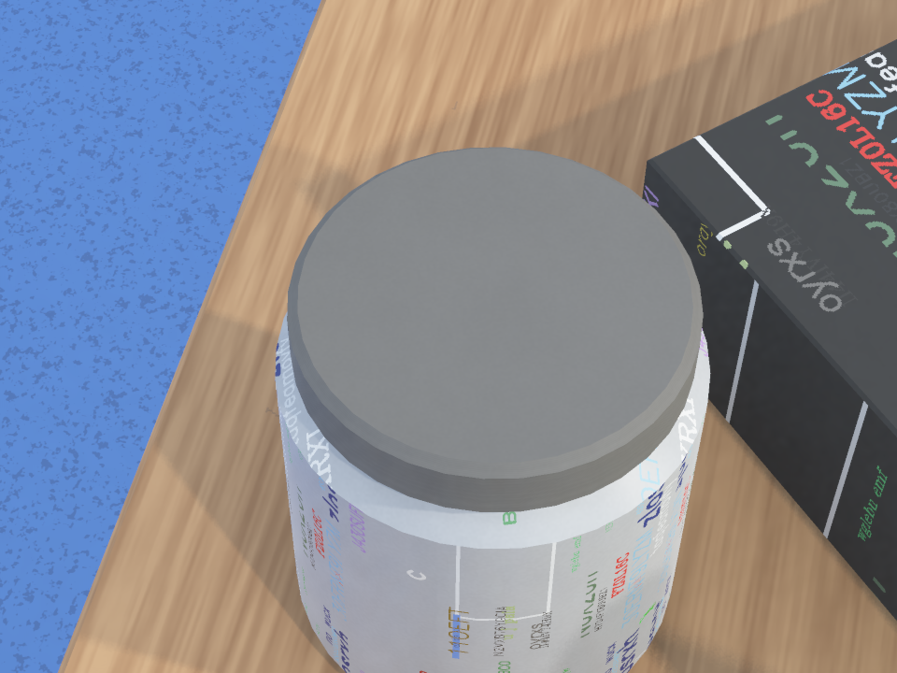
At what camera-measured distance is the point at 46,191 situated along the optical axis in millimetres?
1547

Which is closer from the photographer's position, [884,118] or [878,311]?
[878,311]

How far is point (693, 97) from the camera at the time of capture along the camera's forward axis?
52.8 cm

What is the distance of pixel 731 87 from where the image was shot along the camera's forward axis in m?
0.530

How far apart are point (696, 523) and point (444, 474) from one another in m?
0.122

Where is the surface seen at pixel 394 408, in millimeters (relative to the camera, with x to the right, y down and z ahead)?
(-9, 12, 349)

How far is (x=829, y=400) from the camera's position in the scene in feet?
1.374

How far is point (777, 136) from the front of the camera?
44.7cm

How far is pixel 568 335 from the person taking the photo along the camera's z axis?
1.177 feet

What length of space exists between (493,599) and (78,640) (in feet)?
0.358

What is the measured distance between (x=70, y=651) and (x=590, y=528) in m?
0.134

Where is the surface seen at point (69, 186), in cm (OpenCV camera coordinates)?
(-29.3, -11.6, 155.0)

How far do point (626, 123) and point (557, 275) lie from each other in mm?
164

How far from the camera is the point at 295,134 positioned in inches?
20.45

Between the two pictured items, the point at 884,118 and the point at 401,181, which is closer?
the point at 401,181

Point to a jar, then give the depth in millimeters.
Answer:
(490, 417), 348 millimeters

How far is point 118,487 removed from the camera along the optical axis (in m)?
1.389

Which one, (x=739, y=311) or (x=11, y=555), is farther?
(x=11, y=555)
